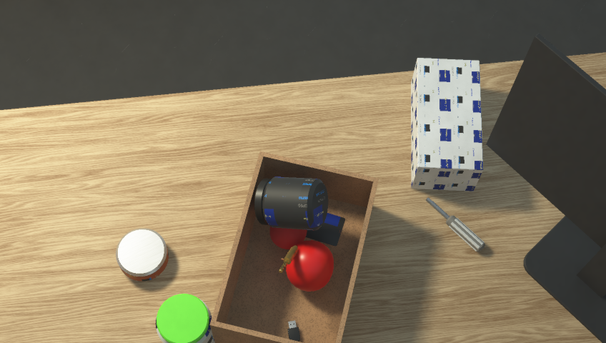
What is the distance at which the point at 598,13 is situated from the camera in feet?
8.69

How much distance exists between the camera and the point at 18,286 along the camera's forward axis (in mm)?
1588

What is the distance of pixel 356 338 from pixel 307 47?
1203mm

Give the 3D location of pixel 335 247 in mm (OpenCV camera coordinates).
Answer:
(56, 130, 1620)

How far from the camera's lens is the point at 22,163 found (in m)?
1.68

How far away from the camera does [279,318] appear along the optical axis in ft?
5.15

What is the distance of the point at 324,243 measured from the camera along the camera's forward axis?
1623mm

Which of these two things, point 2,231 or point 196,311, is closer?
point 196,311

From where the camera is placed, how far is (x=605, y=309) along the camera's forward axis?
5.172 ft

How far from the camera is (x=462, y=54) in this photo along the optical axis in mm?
2591

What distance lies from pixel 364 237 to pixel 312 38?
1199mm

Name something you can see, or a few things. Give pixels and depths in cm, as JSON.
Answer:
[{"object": "jar", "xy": [291, 203], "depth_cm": 148.7}]

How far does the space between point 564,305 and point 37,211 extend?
2.987 feet

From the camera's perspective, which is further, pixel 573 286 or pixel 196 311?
pixel 573 286

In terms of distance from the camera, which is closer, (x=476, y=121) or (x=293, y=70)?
(x=476, y=121)

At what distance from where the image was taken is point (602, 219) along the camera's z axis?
1464mm

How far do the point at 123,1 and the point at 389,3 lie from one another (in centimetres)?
74.1

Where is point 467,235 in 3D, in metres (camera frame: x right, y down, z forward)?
(0.279, 0.109, 1.615)
